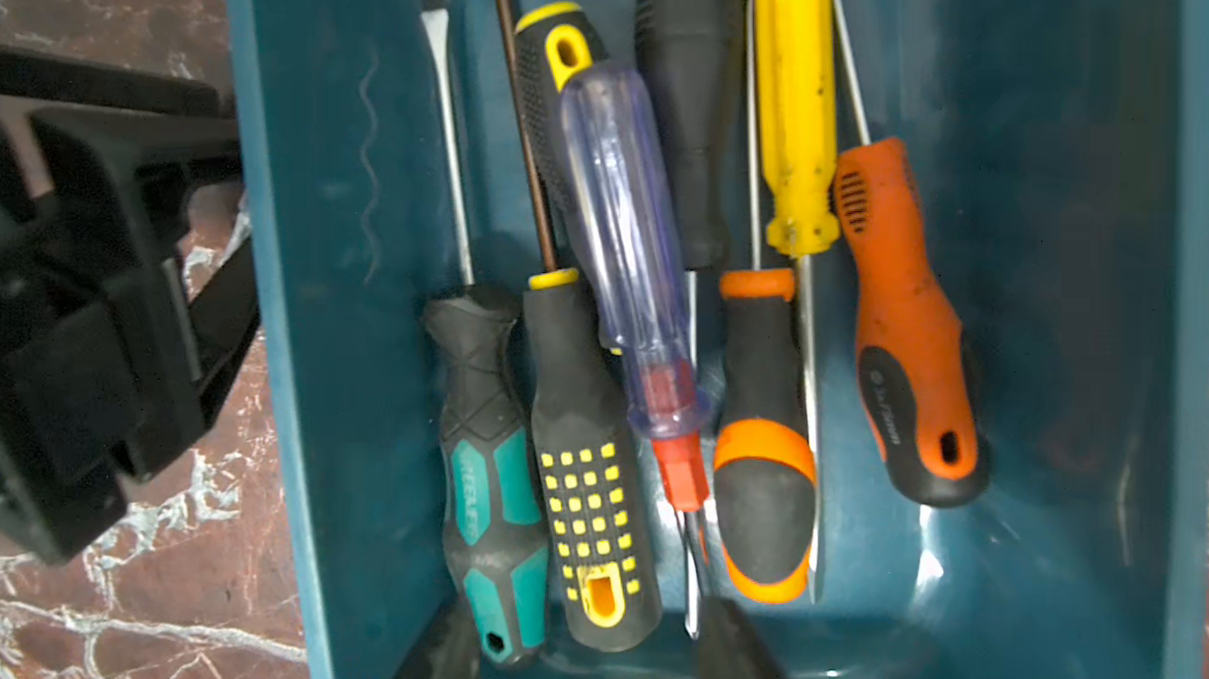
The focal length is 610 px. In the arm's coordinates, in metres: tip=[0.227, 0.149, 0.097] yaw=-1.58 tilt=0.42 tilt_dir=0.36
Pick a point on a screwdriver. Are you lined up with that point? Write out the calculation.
Screwdriver: at (497, 538)
Spot straight below the gripper: (624, 474)
Error right in the image ≈ -0.033 m
Error up in the image ≈ -0.017 m
Image right, in the arm's axes = (cos(yaw), sin(yaw)) = (cos(-1.58), sin(-1.58)) = (-0.009, -1.000)
Image up, in the arm's axes = (-sin(yaw), cos(yaw)) = (1.000, -0.009)
Move = error right × image right + error up × image up = -0.033 × (-0.009, -1.000) + (-0.017) × (1.000, -0.009) = (-0.017, 0.033) m
Target = tip + move = (0.227, 0.149) + (-0.017, 0.033) = (0.210, 0.182) m
Distance to move = √((-0.017)² + 0.033²) = 0.037 m
Lined up (within 0.02 m)? 0.037 ≥ 0.02, so no
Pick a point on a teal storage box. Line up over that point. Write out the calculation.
Teal storage box: at (992, 655)
Spot straight below the gripper: (624, 474)
Error right in the image ≈ 0.089 m
Error up in the image ≈ -0.037 m
Image right, in the arm's axes = (cos(yaw), sin(yaw)) = (cos(-1.58), sin(-1.58)) = (-0.009, -1.000)
Image up, in the arm's axes = (-sin(yaw), cos(yaw)) = (1.000, -0.009)
Move = error right × image right + error up × image up = 0.089 × (-0.009, -1.000) + (-0.037) × (1.000, -0.009) = (-0.038, -0.089) m
Target = tip + move = (0.227, 0.149) + (-0.038, -0.089) = (0.189, 0.060) m
Distance to move = √((-0.038)² + (-0.089)²) = 0.097 m
Lined up before the move (within 0.02 m)? 0.097 ≥ 0.02, so no
